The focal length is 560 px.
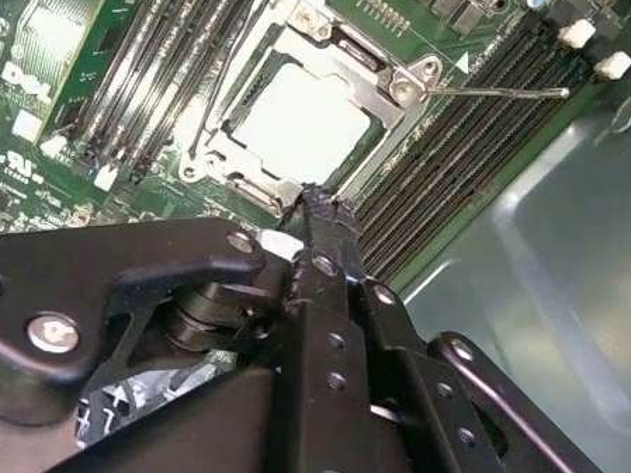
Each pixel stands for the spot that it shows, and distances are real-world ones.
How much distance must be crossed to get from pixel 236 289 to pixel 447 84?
15.8cm

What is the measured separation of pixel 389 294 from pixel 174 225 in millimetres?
54

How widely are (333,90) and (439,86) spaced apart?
43mm

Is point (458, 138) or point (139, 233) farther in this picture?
point (458, 138)

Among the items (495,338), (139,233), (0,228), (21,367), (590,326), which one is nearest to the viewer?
(21,367)

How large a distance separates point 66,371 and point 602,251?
18.4 centimetres

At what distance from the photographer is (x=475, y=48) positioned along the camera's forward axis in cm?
22.2

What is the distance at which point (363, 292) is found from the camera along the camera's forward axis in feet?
0.41

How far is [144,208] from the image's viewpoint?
0.25 metres

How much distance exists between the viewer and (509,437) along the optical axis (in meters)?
0.10

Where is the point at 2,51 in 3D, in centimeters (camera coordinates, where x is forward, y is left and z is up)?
(21.5, 12.4, 7.4)

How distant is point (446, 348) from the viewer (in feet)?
0.38

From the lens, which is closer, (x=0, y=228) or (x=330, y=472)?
(x=330, y=472)

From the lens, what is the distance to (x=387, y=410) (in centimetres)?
9.4

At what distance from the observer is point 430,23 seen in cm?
21.6

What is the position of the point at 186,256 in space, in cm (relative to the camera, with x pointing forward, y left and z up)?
(9.8, 2.3, -0.4)

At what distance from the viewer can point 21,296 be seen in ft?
0.23

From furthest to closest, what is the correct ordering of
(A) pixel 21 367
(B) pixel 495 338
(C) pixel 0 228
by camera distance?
(C) pixel 0 228
(B) pixel 495 338
(A) pixel 21 367

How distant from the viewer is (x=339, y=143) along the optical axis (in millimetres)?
232

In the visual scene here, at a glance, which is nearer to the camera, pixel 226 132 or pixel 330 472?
pixel 330 472

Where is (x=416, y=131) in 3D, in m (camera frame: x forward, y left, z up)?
(0.239, -0.042, 0.044)

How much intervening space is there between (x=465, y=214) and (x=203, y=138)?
122 mm

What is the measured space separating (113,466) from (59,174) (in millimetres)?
214
